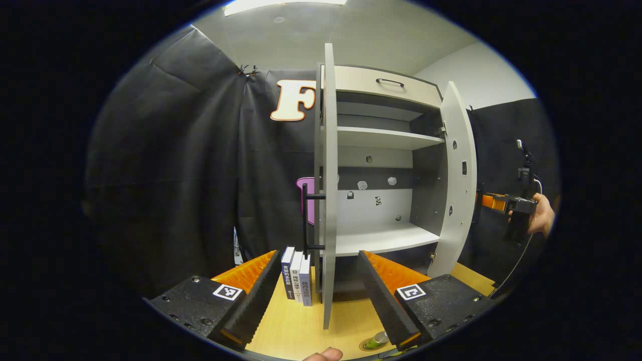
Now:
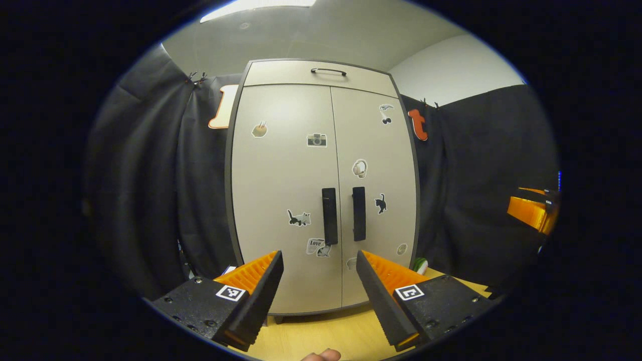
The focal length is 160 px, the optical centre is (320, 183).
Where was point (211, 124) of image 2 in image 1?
[274, 116]
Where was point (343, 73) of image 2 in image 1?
[401, 84]
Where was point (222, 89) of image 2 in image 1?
[279, 83]
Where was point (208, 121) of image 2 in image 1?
[270, 112]
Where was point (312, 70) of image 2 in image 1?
[377, 80]
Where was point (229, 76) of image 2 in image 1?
[283, 71]
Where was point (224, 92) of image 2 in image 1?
[282, 86]
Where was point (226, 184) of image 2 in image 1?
[315, 174]
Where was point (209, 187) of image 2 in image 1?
[270, 173]
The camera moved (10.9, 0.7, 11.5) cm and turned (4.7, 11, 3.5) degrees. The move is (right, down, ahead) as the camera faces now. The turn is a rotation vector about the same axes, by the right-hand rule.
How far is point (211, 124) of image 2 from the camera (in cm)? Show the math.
Same point in image 1: (274, 116)
Lens distortion: too large to triangulate
Depth by eye ~ 58.1 cm
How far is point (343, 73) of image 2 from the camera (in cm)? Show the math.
Same point in image 1: (401, 84)
Lens distortion: too large to triangulate
Depth by eye ~ 38.4 cm
